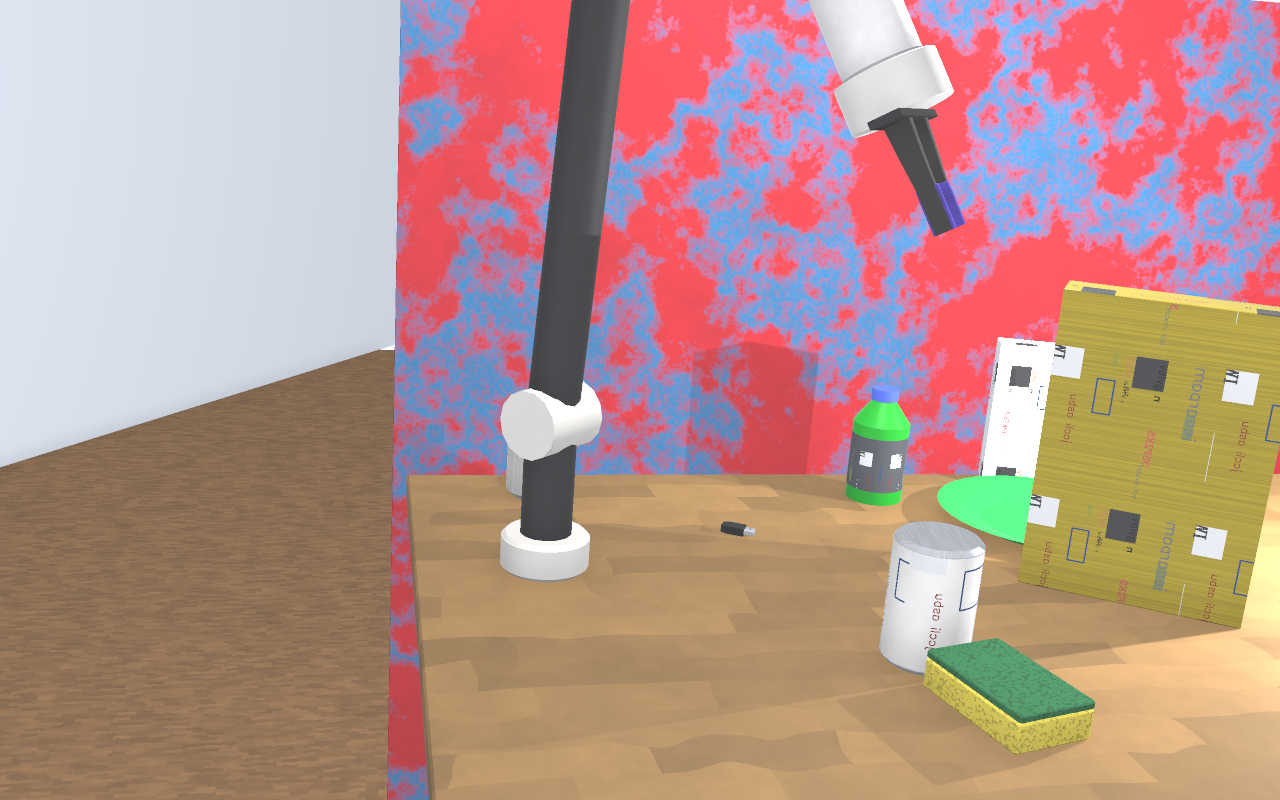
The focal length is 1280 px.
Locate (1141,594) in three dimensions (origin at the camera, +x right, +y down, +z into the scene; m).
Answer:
(0.472, 0.183, 1.209)

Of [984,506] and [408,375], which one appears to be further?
[408,375]

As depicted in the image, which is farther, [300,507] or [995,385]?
[300,507]

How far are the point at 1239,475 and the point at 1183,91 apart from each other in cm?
81.2

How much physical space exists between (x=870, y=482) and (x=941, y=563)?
41.9 centimetres

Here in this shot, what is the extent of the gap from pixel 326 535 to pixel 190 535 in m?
0.363

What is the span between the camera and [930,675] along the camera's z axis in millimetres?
1020

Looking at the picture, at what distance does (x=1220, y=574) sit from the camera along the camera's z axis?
1.177m

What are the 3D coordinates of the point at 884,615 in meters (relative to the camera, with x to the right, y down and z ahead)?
(0.204, 0.179, 1.069)

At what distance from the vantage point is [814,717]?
971mm

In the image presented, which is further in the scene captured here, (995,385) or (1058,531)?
(995,385)

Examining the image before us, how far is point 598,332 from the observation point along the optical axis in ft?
5.560

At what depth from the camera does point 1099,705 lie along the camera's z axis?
1.020 m

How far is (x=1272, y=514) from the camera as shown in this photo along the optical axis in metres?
1.504

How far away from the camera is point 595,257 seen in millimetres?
1117

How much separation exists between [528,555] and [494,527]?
13.9 cm

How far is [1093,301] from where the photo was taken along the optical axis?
116.8 cm
